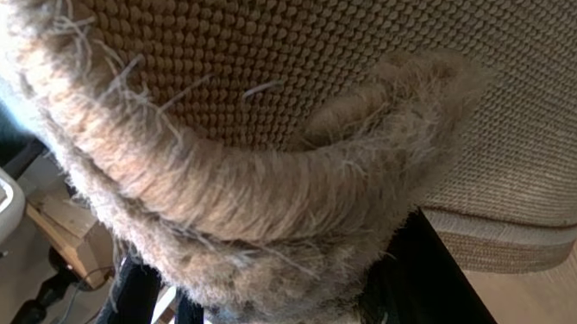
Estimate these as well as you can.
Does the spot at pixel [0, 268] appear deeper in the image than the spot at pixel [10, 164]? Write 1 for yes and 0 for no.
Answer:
1
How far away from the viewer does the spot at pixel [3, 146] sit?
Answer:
roughly 1.27 m
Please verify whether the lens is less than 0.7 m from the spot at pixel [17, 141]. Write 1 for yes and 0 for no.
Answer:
0
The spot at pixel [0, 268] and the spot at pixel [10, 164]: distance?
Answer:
roughly 0.44 m
